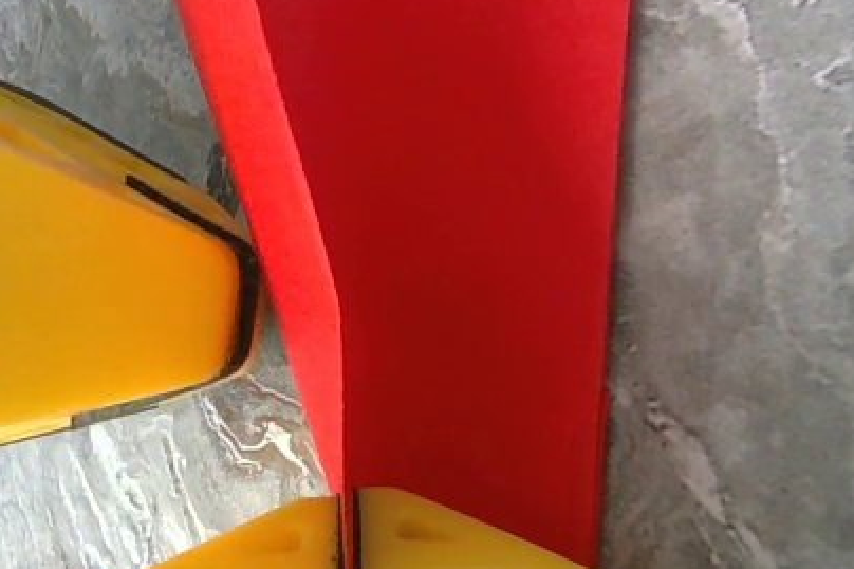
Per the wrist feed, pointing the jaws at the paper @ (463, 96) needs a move up.
